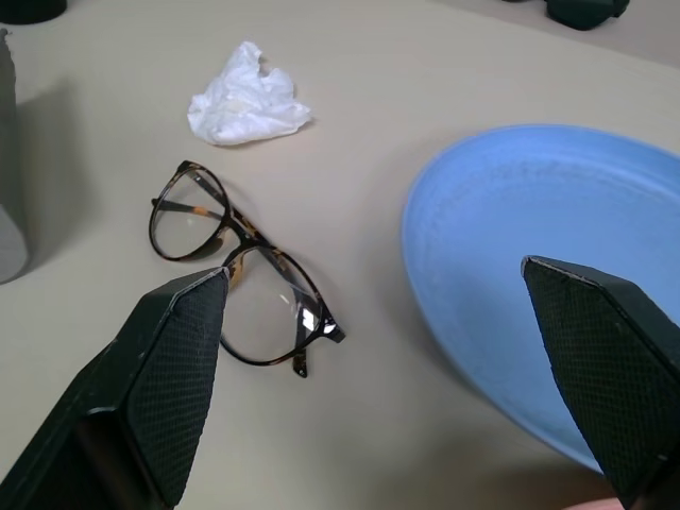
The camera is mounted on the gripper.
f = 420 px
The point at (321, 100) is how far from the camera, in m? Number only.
0.295
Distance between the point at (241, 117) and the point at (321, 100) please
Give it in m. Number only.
0.062
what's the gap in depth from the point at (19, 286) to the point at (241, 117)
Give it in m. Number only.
0.075
